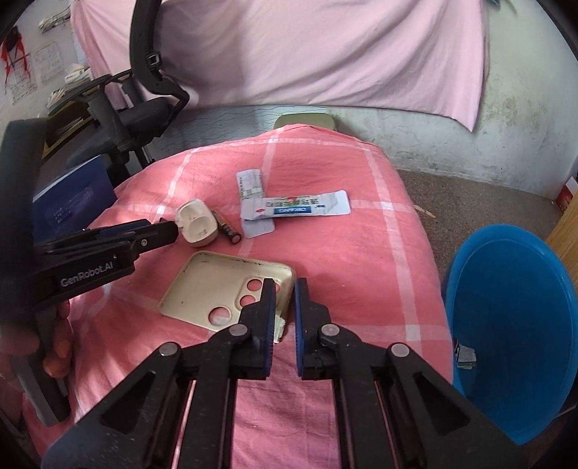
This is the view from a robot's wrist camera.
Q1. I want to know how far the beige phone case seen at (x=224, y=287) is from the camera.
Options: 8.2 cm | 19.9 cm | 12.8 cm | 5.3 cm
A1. 12.8 cm

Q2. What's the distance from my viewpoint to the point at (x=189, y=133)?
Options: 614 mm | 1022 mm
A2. 1022 mm

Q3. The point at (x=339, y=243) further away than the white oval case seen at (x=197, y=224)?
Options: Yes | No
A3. No

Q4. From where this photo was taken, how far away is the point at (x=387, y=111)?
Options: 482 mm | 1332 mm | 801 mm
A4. 801 mm

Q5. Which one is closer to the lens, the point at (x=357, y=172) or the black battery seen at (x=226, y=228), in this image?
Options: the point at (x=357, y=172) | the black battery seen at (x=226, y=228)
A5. the black battery seen at (x=226, y=228)

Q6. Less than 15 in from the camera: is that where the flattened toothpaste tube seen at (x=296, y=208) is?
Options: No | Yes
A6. Yes

